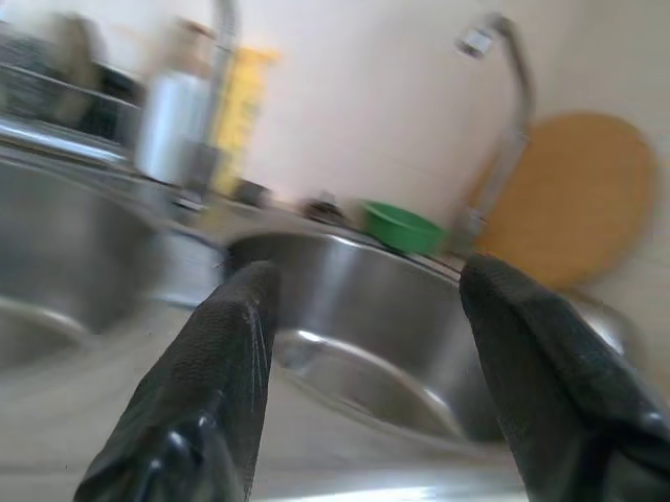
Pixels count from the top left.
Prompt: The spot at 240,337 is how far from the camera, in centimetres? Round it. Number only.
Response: 7

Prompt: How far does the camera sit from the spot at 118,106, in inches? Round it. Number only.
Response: 19

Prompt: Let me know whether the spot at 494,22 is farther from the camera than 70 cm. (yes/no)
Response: no

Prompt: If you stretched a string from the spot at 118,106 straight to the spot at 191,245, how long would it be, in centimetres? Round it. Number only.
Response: 22

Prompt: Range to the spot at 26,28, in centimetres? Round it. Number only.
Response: 45

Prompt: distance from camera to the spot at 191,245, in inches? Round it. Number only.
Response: 15

